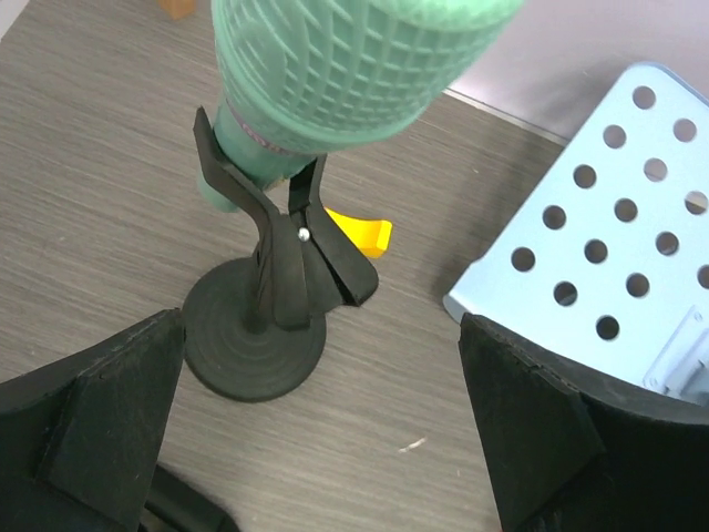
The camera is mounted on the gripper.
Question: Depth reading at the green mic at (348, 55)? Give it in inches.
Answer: 3.2

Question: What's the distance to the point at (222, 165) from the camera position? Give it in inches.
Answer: 5.9

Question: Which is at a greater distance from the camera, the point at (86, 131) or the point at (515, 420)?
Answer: point at (86, 131)

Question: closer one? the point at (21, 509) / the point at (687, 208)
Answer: point at (21, 509)

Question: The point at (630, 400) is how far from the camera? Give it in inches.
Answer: 3.3

